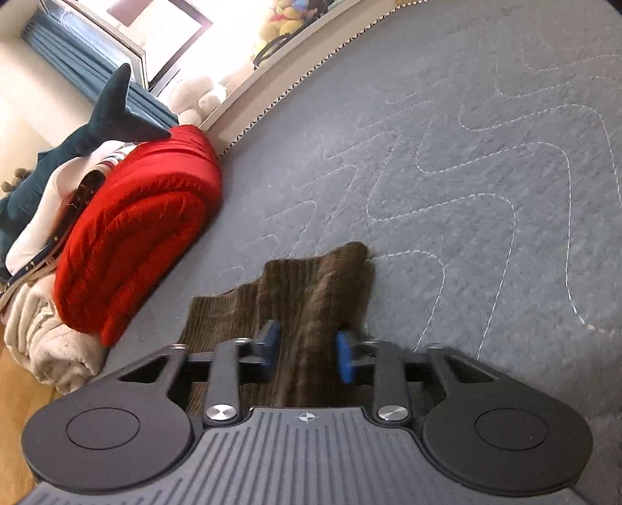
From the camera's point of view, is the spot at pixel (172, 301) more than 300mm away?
yes
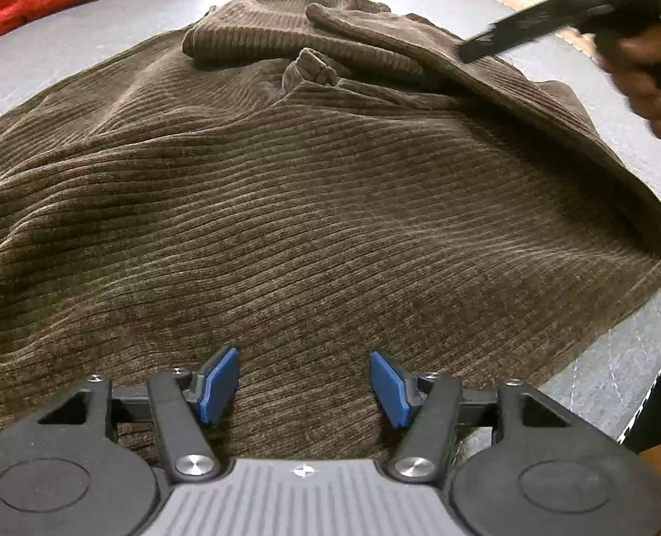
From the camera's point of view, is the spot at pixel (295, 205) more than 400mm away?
no
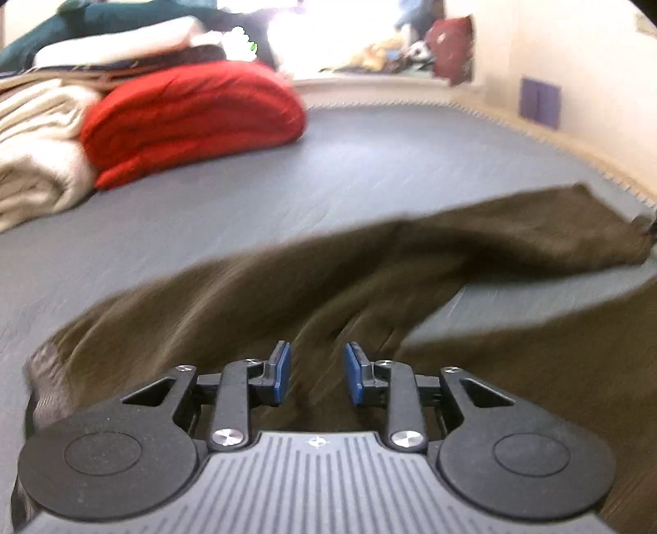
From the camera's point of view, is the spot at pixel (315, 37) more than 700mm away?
yes
